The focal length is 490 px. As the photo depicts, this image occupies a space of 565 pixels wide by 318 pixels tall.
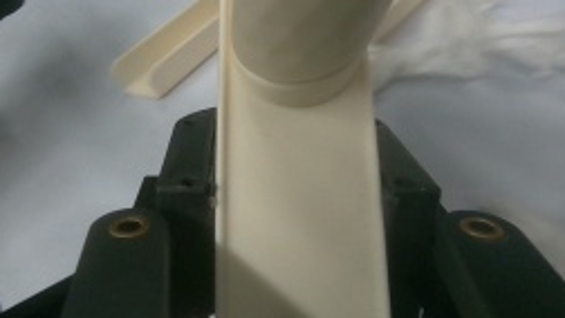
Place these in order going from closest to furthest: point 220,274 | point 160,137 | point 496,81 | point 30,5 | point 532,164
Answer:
point 220,274 < point 532,164 < point 496,81 < point 160,137 < point 30,5

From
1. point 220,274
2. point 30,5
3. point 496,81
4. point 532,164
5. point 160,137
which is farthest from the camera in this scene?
point 30,5

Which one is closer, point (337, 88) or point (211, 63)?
point (337, 88)

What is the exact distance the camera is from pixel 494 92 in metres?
0.220

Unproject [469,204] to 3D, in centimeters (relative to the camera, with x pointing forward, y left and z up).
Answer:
(20.1, -7.2, -1.8)

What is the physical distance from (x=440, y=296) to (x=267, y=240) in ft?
0.090

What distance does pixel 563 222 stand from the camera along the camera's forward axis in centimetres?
18.9

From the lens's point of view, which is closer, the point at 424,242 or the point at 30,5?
the point at 424,242

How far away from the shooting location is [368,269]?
78 millimetres

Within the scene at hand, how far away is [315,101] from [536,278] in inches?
1.65

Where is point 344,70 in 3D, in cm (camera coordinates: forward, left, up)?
(8.4, -1.0, 1.5)

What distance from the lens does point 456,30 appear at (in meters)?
0.240

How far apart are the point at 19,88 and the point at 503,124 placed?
30.3cm

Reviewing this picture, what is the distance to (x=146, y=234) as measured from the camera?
0.071 meters

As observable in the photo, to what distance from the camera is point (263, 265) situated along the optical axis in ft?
0.255

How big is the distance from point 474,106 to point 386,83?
0.131ft

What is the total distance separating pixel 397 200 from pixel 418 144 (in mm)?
144

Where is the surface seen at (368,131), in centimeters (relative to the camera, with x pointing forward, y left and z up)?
(8.7, -1.5, 0.5)

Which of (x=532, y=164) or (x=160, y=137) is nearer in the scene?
(x=532, y=164)

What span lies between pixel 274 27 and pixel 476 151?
163mm

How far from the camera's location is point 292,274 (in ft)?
0.255

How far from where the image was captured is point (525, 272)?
6.7cm

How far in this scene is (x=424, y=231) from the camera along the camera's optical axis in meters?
0.083
